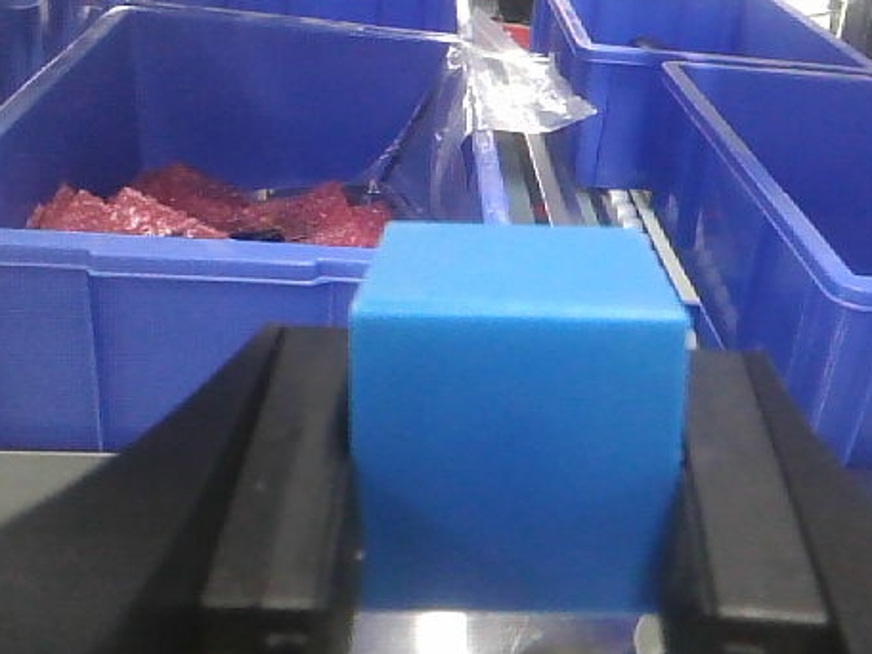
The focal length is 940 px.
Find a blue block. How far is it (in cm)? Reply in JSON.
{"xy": [521, 352], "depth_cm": 9.0}
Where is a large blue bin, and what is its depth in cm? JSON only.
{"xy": [610, 23], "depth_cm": 148.2}
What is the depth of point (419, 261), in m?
0.098
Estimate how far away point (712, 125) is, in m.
0.834
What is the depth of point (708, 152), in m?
0.876
